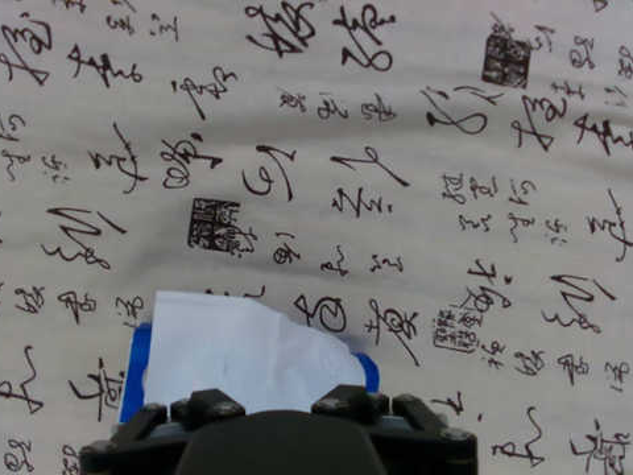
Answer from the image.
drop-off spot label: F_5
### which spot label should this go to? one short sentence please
it should go to F_5.

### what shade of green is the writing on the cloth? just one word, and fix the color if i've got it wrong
black

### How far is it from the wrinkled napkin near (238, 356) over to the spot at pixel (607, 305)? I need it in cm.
~24.5 centimetres.

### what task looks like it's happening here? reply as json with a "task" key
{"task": "reaching for or holding a crumpled white sheet with something blue under it"}

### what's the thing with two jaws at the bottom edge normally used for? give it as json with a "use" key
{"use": "gripping and picking up objects"}

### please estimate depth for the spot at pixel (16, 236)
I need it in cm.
~34.2 centimetres.

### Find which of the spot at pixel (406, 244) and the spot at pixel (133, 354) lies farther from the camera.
The spot at pixel (406, 244).

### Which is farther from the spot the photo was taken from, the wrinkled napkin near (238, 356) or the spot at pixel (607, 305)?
The spot at pixel (607, 305).

